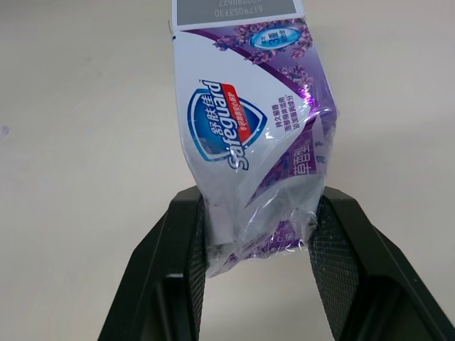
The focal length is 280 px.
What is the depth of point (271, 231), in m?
0.085
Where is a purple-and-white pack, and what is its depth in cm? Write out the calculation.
Position in the image: (257, 106)
Endpoints: (181, 139), (335, 123)
Span in the image = sqrt((335 - 181)^2 + (139 - 123)^2) = 155 px
Real span: about 5.0 cm
Distance from the camera = focal length * real span / span in the image = 280 * 5.0 / 155 = 9.0 cm
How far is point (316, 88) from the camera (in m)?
0.094
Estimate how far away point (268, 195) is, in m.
0.084
